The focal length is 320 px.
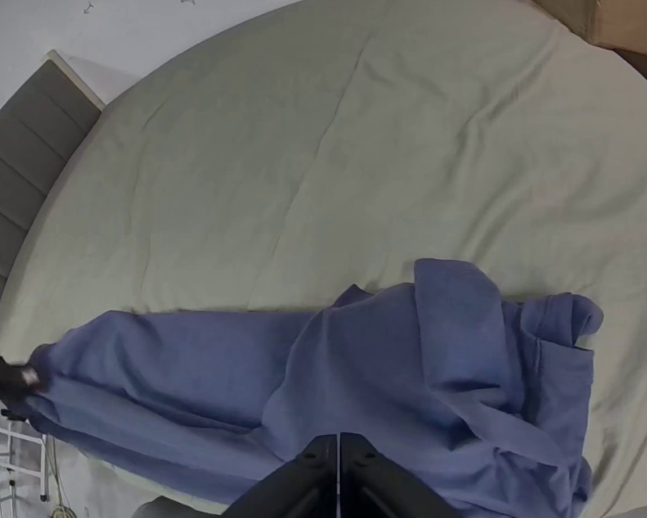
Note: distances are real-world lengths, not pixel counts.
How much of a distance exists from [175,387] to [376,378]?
0.569 feet

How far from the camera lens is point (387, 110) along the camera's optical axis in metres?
0.342

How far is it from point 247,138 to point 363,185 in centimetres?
20.1

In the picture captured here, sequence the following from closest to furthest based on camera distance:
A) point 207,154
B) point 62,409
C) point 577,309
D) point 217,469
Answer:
point 577,309, point 217,469, point 62,409, point 207,154

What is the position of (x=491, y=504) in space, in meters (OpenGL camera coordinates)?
(0.087, -0.123, -0.115)

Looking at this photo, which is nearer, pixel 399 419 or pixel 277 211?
pixel 399 419

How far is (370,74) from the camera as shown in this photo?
398mm

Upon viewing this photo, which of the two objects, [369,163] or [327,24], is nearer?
[369,163]

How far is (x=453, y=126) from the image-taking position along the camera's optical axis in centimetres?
29.8

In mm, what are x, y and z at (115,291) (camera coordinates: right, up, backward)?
(-265, -33, -352)

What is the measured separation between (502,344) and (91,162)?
37.12 inches

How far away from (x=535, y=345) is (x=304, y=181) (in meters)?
0.256

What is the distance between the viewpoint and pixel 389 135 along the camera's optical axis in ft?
1.043

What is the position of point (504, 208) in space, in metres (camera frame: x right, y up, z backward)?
(0.147, 0.045, -0.233)

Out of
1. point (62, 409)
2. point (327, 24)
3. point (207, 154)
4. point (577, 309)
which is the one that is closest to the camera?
point (577, 309)

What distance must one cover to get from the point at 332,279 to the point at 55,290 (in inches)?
20.55

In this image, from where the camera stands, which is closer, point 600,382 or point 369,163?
point 600,382

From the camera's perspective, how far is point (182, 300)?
297 millimetres

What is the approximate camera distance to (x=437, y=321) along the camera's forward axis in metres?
0.165

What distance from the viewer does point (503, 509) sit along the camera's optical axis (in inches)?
4.33

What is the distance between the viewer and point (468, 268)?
0.593 ft

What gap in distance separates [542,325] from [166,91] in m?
0.905

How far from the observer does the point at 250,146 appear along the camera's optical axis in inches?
15.46
